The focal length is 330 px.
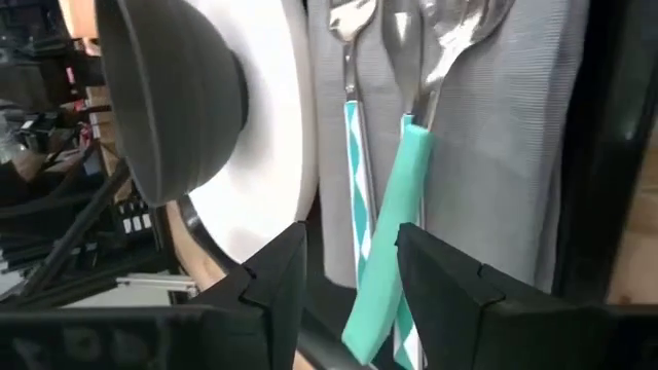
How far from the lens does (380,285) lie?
5.61 inches

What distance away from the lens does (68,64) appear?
0.512 meters

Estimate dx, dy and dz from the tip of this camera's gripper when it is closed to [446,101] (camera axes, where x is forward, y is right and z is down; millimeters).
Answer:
(4, 30, -47)

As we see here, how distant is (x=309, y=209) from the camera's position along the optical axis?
0.202m

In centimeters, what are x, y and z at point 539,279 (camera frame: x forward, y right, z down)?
(9.5, 6.1, 2.7)

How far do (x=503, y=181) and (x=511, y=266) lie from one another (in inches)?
1.03

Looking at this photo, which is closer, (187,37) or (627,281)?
(627,281)

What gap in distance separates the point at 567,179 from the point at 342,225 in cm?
10.5

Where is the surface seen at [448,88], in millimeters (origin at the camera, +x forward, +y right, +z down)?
(111, 41, -32)

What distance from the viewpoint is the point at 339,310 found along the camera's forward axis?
20.8cm

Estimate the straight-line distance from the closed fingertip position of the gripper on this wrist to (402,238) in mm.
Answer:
17

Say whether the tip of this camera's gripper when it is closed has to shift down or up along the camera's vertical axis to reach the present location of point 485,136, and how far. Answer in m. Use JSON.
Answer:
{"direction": "up", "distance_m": 0.033}

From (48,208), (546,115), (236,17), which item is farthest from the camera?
(48,208)

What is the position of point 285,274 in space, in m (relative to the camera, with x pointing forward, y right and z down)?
(0.073, -0.009, 0.020)

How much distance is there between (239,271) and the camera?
7.3cm

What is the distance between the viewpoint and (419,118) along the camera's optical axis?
0.403ft

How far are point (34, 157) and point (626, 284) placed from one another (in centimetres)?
180.7

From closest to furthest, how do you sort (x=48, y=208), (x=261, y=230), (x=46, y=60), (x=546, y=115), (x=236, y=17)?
(x=546, y=115), (x=236, y=17), (x=261, y=230), (x=46, y=60), (x=48, y=208)

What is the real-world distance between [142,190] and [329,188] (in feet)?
0.539

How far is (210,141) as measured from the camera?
208 mm

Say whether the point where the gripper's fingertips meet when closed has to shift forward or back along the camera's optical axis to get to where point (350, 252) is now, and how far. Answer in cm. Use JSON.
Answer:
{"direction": "forward", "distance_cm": 6.5}

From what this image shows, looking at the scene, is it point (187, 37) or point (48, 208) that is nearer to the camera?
point (187, 37)

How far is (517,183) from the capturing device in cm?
9.5

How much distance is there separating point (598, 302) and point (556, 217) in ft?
0.077

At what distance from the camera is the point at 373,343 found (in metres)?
0.149

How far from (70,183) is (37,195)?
0.131m

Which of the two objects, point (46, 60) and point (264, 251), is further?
point (46, 60)
